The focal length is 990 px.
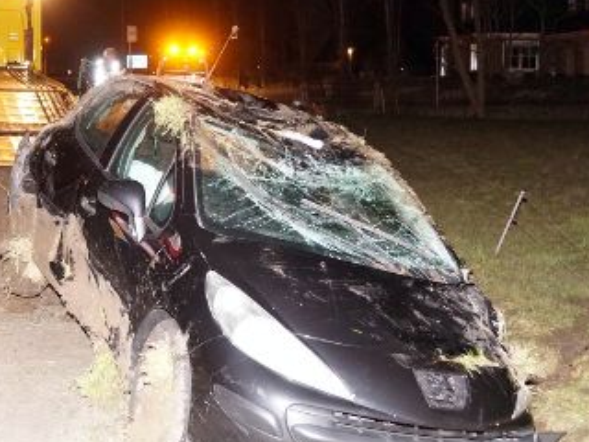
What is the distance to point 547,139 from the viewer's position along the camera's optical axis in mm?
22555

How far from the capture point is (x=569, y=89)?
36353 mm

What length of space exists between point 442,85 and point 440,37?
9824 mm

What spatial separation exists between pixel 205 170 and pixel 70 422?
143 centimetres

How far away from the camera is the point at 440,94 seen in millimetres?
39210

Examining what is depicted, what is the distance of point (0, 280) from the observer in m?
7.85

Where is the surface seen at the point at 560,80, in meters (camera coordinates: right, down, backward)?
(10.19, -5.41, -38.29)

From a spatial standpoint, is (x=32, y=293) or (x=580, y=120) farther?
(x=580, y=120)

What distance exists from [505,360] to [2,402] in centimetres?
262

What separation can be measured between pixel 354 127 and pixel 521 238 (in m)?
17.4

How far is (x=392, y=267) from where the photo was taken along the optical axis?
15.6 ft

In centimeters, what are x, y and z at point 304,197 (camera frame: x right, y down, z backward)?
(5, -12, -516)

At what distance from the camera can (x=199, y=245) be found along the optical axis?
4.44 meters

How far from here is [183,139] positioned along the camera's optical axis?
5.20 meters

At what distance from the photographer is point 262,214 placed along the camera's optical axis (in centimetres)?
484

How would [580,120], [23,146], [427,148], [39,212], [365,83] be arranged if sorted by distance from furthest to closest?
1. [365,83]
2. [580,120]
3. [427,148]
4. [23,146]
5. [39,212]

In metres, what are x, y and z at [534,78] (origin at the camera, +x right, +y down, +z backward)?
(10.33, -6.15, -42.91)

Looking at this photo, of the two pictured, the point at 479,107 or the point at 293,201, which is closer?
the point at 293,201

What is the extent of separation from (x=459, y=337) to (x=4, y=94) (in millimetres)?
10304

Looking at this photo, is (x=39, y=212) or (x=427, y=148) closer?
(x=39, y=212)

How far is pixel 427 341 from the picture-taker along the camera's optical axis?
4191 mm

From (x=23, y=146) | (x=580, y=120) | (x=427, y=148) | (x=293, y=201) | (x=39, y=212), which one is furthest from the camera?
(x=580, y=120)

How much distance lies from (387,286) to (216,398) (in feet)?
3.33
